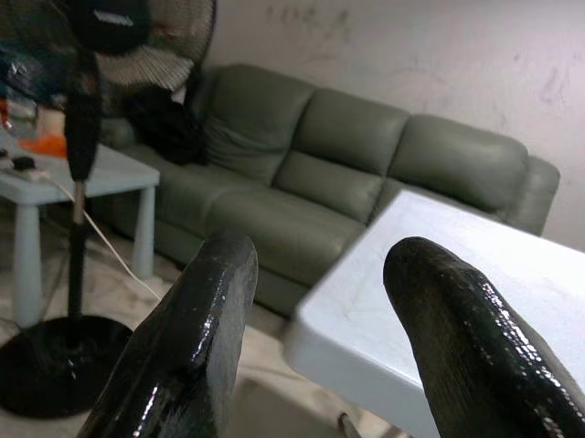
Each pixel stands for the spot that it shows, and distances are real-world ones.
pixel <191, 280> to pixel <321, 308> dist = 269 mm.
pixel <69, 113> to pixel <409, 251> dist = 871 mm.
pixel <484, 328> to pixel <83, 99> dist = 891 mm.
